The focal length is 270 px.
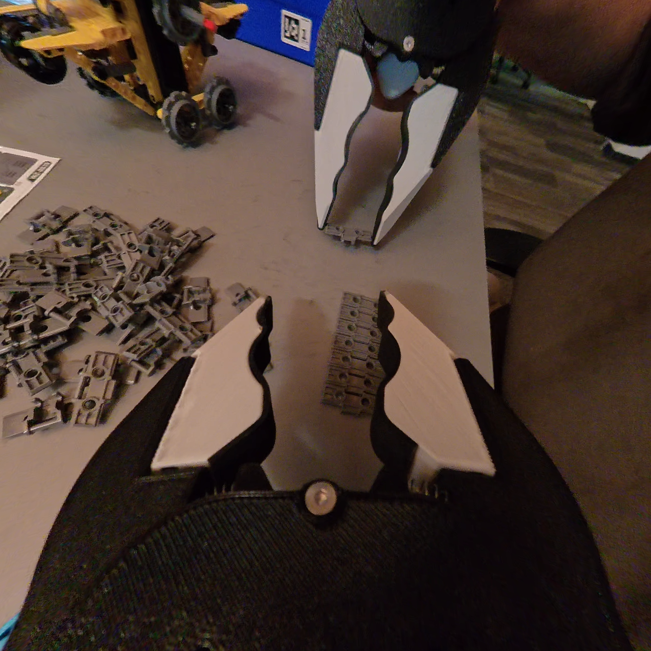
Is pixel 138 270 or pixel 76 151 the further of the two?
pixel 76 151

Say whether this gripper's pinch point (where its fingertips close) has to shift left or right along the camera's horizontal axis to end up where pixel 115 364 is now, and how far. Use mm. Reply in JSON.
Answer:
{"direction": "left", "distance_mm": 114}

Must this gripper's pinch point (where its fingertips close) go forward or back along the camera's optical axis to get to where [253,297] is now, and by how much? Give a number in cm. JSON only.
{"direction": "forward", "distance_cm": 3.8}

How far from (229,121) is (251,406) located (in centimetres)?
31.7

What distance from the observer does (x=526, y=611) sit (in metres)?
0.040

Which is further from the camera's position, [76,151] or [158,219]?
[76,151]

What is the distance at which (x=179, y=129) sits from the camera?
0.797ft

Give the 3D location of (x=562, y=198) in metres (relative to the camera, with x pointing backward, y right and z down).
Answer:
(-1.773, 1.540, -0.822)

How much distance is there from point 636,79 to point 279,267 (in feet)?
1.139

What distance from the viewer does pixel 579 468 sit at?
5.63 inches

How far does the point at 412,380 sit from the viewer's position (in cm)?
8.4

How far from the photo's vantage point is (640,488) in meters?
0.124

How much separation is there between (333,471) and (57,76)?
336 mm

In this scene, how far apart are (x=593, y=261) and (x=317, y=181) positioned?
0.631ft

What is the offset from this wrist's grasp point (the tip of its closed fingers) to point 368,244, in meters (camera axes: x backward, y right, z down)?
(-0.089, 0.038, -0.057)

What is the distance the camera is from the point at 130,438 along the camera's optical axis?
0.067m

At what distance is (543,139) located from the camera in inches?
85.51

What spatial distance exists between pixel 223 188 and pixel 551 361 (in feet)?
0.929

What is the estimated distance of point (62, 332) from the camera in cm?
16.0

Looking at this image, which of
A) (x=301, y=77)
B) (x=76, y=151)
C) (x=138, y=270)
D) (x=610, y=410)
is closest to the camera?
(x=610, y=410)

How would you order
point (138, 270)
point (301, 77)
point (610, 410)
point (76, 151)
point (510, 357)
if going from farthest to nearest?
point (301, 77) > point (76, 151) > point (510, 357) > point (138, 270) > point (610, 410)

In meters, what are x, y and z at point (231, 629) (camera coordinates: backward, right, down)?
(-0.038, -0.013, 0.042)

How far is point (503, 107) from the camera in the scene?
7.705 ft

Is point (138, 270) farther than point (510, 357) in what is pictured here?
No

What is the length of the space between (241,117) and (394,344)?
33.2cm

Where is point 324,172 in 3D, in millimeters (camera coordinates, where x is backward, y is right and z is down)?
(-190, 0, -107)

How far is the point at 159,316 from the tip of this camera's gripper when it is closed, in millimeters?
99
